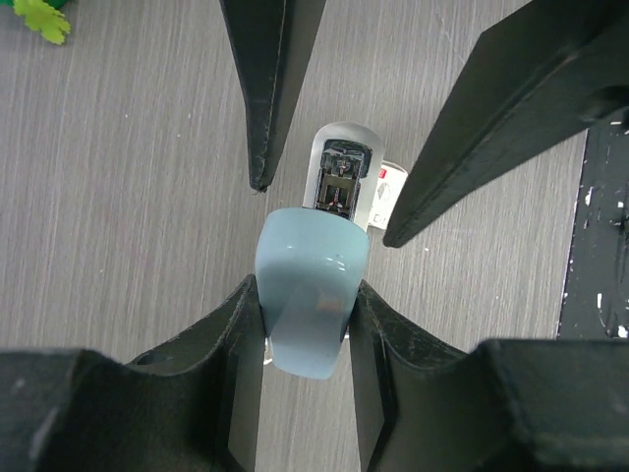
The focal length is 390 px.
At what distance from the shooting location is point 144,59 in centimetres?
37.7

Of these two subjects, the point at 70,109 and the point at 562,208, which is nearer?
the point at 562,208

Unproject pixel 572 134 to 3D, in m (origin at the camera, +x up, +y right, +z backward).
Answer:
(0.023, 0.056, -0.083)

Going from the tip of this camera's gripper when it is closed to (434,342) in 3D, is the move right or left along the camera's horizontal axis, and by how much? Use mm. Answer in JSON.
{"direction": "right", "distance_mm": 29}

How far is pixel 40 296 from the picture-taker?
0.381 m

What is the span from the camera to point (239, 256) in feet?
1.209

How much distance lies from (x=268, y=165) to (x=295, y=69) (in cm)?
3.1

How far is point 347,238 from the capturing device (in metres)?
0.097

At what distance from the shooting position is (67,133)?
381 mm

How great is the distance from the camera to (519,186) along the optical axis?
0.352m

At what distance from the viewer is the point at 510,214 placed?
35.2cm

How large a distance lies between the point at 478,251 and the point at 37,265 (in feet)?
1.406

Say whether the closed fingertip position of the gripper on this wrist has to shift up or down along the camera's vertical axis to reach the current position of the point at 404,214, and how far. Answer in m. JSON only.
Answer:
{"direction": "up", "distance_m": 0.026}

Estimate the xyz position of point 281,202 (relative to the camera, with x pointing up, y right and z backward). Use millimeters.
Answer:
(34, -32, -366)

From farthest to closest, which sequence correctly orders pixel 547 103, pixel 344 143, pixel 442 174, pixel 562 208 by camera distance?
pixel 562 208, pixel 344 143, pixel 442 174, pixel 547 103

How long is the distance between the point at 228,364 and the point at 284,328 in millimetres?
43

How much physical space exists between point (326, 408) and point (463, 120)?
0.325 metres

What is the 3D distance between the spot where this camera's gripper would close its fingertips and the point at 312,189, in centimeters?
3.7

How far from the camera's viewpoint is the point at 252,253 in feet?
1.206

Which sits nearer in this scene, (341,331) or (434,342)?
(434,342)

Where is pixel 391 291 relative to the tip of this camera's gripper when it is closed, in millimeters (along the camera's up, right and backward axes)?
(-31, 74, -209)

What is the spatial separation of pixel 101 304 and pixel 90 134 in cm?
16.9

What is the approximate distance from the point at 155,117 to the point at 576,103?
376 millimetres

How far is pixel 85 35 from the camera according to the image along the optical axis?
0.381 meters

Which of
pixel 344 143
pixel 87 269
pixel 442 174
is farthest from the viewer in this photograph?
pixel 87 269

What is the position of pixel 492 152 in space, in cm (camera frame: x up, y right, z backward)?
(2.0, 4.3, -9.2)

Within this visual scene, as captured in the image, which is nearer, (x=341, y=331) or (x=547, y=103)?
(x=547, y=103)
